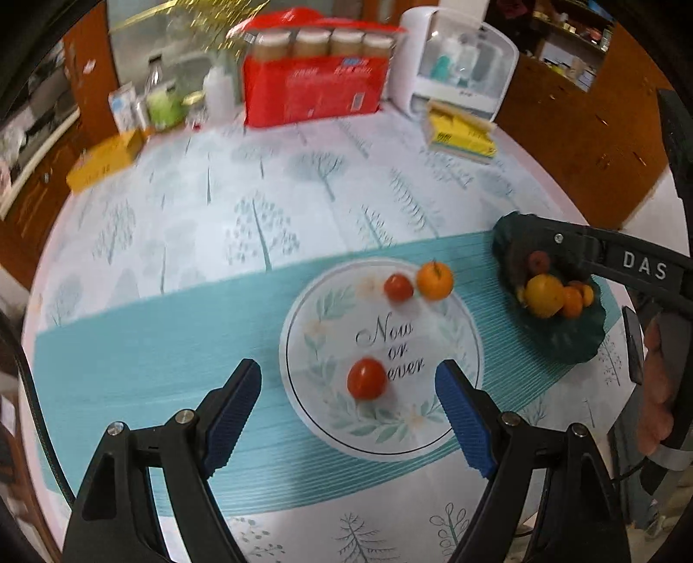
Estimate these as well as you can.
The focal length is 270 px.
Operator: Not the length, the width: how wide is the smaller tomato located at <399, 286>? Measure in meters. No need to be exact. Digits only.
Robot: 0.03
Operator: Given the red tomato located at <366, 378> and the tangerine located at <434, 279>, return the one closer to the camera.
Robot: red tomato
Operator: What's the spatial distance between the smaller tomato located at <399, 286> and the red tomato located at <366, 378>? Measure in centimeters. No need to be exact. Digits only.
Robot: 9
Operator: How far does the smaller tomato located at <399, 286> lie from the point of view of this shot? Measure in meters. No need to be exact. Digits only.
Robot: 0.25
